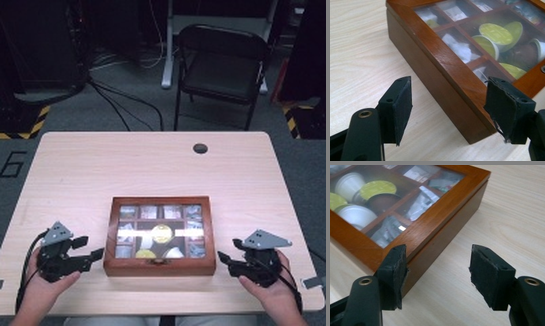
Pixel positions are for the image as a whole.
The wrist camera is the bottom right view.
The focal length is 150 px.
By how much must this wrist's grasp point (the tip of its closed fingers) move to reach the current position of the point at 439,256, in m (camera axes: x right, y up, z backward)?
(0.002, -0.008, -0.083)

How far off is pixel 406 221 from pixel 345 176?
0.446 feet

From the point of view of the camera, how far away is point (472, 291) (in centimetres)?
17.2

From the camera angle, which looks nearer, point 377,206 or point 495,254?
point 495,254

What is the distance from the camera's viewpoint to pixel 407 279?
143mm

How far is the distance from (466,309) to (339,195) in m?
0.228

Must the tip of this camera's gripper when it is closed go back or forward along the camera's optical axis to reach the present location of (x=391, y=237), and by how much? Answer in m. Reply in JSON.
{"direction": "forward", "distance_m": 0.034}

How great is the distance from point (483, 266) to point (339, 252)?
7.64 inches

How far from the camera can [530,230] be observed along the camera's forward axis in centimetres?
23.0

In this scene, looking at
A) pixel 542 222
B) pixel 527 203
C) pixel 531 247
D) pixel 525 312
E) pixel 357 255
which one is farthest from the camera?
pixel 527 203

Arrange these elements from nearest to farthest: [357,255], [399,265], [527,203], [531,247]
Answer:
[399,265]
[357,255]
[531,247]
[527,203]

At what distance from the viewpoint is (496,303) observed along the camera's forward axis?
2.93 inches

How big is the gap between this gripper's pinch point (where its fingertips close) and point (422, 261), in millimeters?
45

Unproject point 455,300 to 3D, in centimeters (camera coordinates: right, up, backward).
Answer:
(2.0, -6.1, -16.5)

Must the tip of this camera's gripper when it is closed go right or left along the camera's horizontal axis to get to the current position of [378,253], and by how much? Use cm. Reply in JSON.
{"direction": "left", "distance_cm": 5.1}

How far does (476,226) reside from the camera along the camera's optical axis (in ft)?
0.756

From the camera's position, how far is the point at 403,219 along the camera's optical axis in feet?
0.526

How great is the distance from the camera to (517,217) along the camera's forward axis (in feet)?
0.805

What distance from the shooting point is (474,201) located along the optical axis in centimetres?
20.3

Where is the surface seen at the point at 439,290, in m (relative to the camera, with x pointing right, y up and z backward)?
(0.002, -0.052, -0.170)

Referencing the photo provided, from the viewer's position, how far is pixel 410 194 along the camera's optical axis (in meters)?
0.187

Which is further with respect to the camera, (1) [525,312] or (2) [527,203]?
(2) [527,203]

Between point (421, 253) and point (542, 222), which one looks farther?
point (542, 222)

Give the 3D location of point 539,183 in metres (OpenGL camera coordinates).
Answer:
(0.198, 0.122, -0.301)

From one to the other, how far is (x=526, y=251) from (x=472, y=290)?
0.098 m
